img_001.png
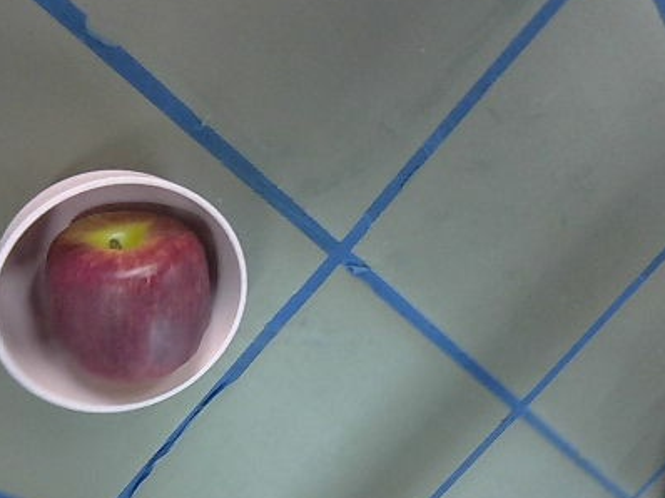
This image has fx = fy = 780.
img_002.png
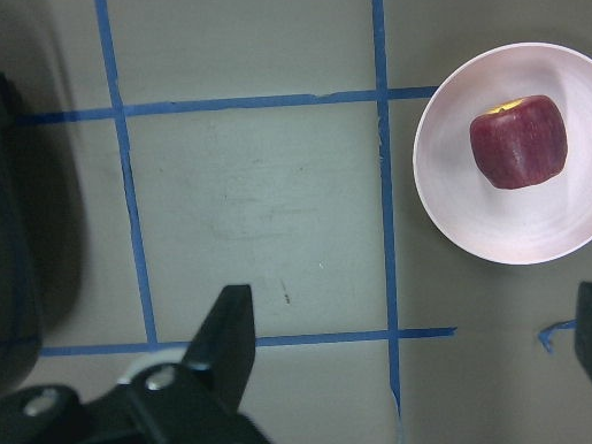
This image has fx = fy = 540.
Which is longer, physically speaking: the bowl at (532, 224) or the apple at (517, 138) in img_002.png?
bowl

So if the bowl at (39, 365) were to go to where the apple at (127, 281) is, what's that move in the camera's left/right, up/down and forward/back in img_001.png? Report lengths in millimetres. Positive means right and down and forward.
[+48, -37, -31]

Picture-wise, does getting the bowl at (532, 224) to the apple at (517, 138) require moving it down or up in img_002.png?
up

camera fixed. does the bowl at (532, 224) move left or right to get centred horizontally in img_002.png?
left

